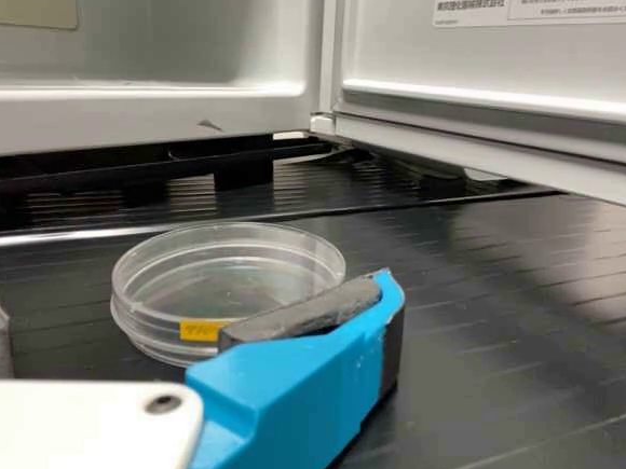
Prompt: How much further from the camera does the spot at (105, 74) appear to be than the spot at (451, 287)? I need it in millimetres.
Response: 337 mm

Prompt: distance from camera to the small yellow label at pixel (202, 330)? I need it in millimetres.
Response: 157 mm

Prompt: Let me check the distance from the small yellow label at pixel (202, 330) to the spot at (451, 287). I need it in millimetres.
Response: 125 mm

